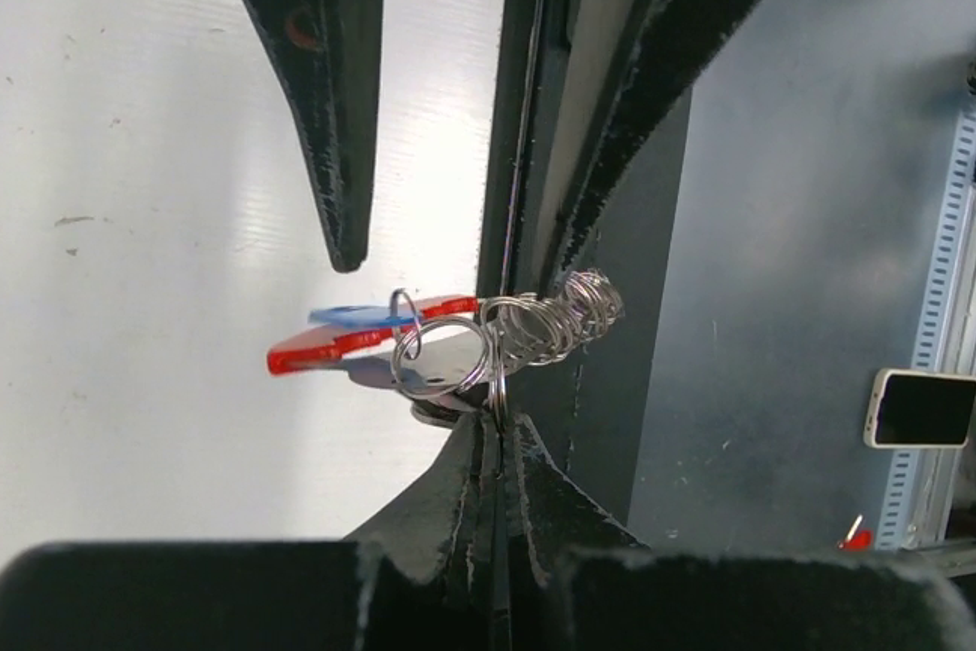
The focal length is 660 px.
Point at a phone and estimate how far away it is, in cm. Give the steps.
Location: (924, 401)
Edge pixels: (917, 446), (925, 373)
Size in the image = sqrt((925 - 917)^2 + (446 - 373)^2) = 73 px
True size ≈ 7.8 cm
Depth = focal length * true size / size in the image = 660 * 7.8 / 73 = 70.5 cm
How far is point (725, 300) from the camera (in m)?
0.55
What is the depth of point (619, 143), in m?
0.10
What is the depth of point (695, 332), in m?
0.54
